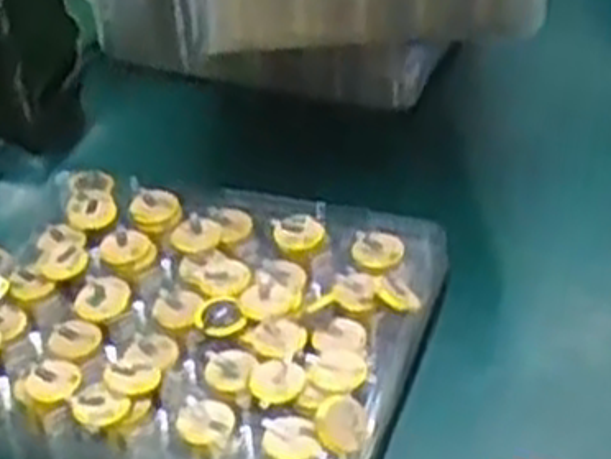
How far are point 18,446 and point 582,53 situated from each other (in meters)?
0.396

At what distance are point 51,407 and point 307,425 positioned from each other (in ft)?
0.293

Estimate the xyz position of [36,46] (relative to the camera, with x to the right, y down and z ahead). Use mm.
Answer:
(-118, -80, 547)

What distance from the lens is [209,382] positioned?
441mm

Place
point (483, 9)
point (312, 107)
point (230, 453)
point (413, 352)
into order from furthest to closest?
point (312, 107), point (483, 9), point (413, 352), point (230, 453)

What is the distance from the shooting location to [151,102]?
618 mm

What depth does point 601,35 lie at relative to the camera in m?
0.700

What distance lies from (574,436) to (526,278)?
86mm

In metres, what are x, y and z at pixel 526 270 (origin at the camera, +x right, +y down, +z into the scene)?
(0.092, 0.017, 0.523)

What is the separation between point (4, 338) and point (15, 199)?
0.387ft

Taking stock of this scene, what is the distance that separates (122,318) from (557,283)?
0.181 metres

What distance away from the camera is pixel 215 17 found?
509 mm

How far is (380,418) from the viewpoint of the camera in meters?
0.424

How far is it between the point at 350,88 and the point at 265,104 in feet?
0.148

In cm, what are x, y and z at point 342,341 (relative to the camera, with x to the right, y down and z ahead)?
(1.3, 3.9, 44.3)

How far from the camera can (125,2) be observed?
2.012ft

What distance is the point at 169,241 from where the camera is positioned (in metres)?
0.496

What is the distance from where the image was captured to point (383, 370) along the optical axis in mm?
441

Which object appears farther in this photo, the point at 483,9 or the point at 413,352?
the point at 483,9

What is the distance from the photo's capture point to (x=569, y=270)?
0.528 metres

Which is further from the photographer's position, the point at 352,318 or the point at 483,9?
the point at 483,9

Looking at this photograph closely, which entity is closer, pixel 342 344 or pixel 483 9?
pixel 342 344

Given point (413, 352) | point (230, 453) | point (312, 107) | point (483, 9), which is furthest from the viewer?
point (312, 107)
